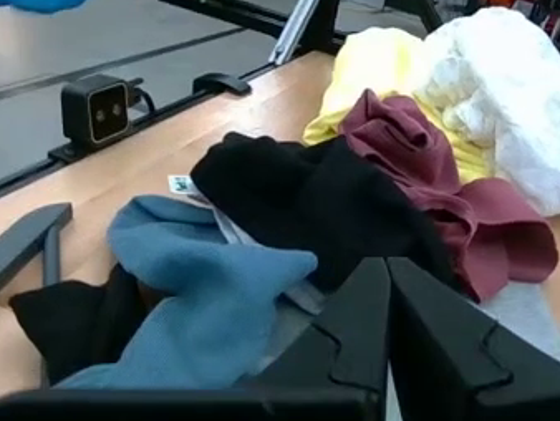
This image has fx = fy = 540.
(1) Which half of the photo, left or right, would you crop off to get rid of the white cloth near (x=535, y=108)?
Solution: Right
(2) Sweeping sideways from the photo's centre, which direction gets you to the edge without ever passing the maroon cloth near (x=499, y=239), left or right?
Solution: Left
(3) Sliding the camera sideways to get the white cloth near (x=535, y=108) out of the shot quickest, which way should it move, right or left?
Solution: Left
